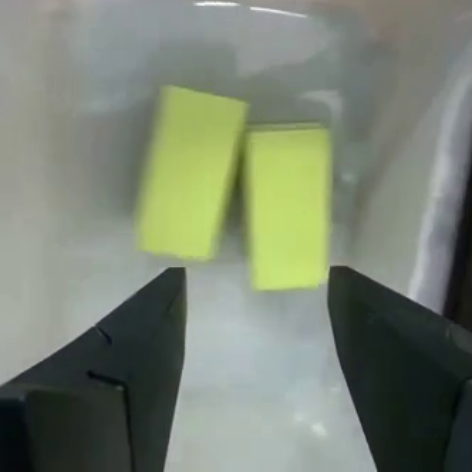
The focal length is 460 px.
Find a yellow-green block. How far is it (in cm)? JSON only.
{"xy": [191, 165], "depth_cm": 16.7}
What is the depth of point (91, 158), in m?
0.19
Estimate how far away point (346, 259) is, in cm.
20.9
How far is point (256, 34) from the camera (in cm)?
18.2
